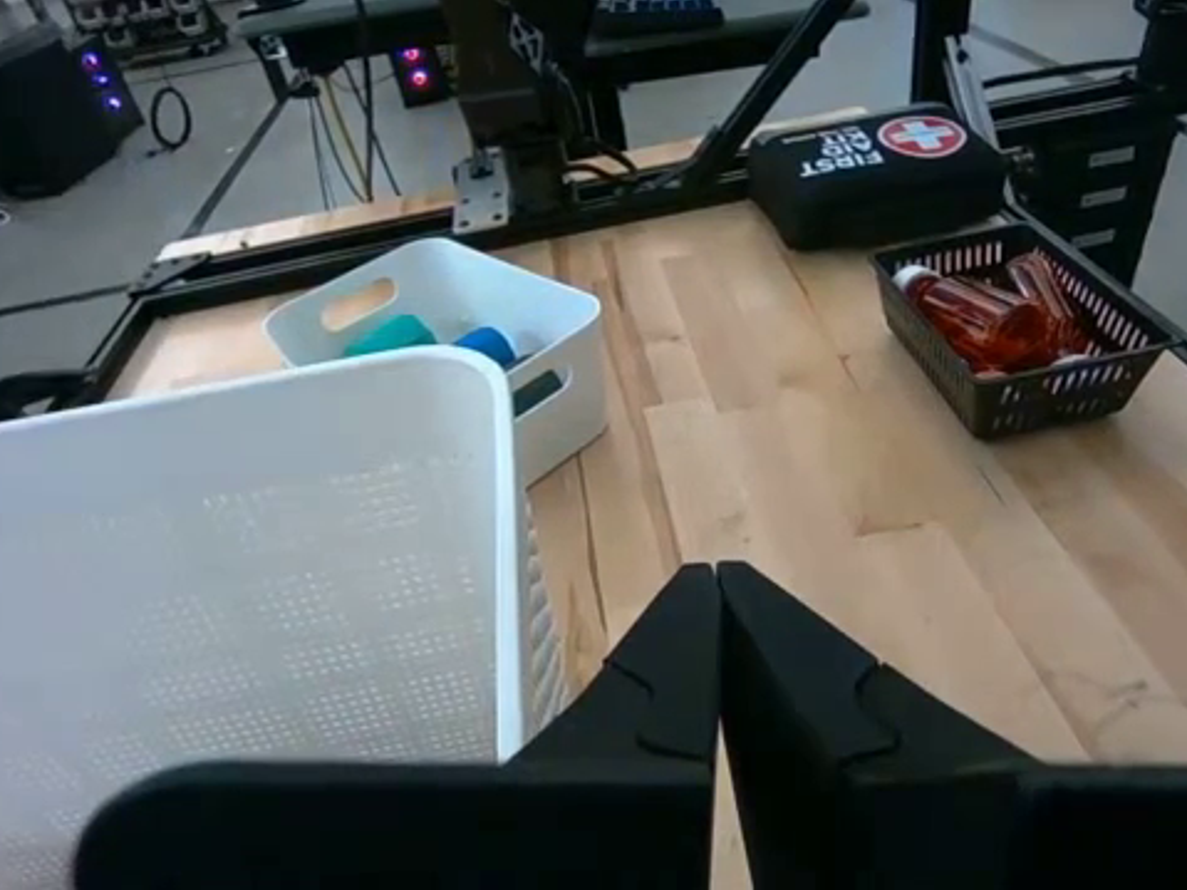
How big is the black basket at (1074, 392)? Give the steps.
True size ≈ 16.5 cm
Opposite edges: (906, 246), (1106, 413)
Size in the image = √((1106 - 906)² + (413 - 246)²) = 261 px
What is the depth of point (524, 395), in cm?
44.1
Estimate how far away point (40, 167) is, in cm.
392.4
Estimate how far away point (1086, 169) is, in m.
0.784
